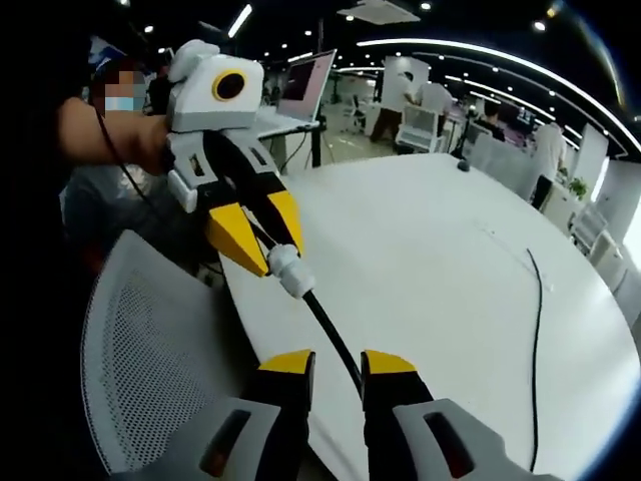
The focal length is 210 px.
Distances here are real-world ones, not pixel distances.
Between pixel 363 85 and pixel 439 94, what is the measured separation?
2.937 m

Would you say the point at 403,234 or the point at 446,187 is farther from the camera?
the point at 446,187

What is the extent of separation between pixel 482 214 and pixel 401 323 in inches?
19.24

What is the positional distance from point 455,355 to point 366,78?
5581 mm

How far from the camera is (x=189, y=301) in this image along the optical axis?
244 mm

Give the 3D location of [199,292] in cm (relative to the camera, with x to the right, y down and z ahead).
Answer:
(-20.1, 6.8, 28.0)

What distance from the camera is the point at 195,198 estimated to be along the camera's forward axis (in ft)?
0.396

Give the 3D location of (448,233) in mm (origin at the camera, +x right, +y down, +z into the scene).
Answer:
(274, -33, 435)

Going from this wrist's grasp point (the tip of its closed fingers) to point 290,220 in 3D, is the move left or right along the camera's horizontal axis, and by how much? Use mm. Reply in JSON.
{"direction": "left", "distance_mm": 32}

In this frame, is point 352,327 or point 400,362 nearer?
point 400,362

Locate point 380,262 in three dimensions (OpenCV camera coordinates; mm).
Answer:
(88, 24, 361)

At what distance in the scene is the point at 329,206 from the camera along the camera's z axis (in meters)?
0.482

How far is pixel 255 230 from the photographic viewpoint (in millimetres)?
139

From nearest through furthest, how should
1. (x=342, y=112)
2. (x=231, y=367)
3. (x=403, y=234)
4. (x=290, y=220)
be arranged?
(x=290, y=220), (x=231, y=367), (x=403, y=234), (x=342, y=112)

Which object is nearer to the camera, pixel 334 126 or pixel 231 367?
pixel 231 367

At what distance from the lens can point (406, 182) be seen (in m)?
0.619

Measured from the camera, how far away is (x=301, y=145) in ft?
6.328

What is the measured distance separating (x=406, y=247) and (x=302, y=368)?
1.163ft

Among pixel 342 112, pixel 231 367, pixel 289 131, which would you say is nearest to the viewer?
pixel 231 367

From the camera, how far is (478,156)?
90.9 cm

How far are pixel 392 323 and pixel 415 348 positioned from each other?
0.050m

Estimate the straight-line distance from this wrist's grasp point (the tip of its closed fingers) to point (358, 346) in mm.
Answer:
142

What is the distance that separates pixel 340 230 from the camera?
419 millimetres

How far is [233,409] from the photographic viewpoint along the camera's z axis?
1.92 inches

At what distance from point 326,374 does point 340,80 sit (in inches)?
235.48

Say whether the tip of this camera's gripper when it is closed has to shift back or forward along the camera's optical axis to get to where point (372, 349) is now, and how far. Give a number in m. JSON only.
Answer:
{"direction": "forward", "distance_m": 0.120}

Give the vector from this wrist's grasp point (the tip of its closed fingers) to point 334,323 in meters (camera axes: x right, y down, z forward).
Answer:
(0.002, 0.039, 0.147)
